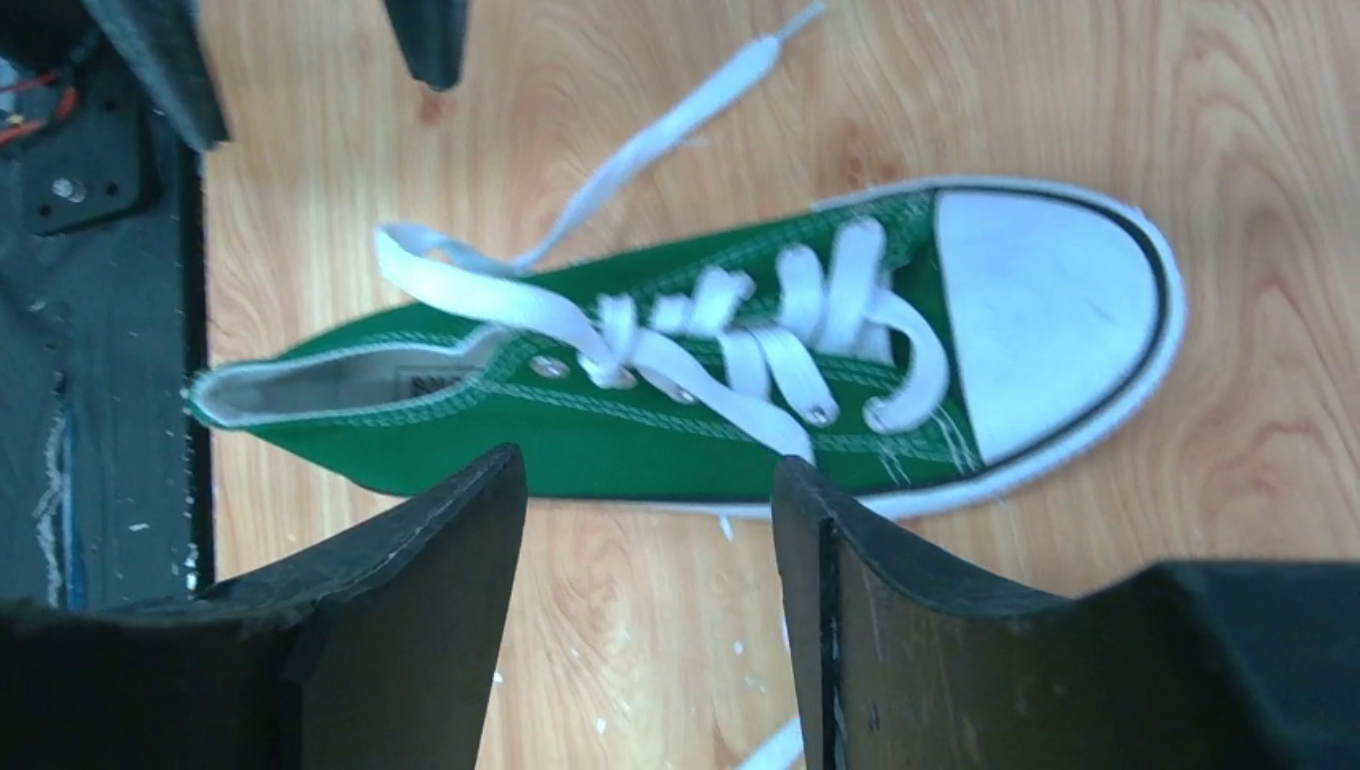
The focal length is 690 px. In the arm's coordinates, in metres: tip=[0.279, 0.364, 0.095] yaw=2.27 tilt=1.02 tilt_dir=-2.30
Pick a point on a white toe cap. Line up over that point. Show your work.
White toe cap: at (1043, 321)
Spot straight below the gripper: (688, 465)
Offset right in the image: about 0.090 m
Offset up in the image: about 0.034 m
Image right, in the arm's axes = (cos(yaw), sin(yaw)) = (cos(2.27), sin(2.27)) = (-0.644, 0.765)
Image up, in the arm's axes = (-sin(yaw), cos(yaw)) = (-0.765, -0.644)
Move = offset right * image right + offset up * image up = 0.090 * (-0.644, 0.765) + 0.034 * (-0.765, -0.644) = (-0.084, 0.047) m
New position = tip + move = (0.279, 0.364) + (-0.084, 0.047) = (0.195, 0.411) m
Length of the move = sqrt((-0.084)^2 + 0.047^2) = 0.096 m
Lined up to begin with (within 0.02 m)? 0.096 >= 0.02, so no
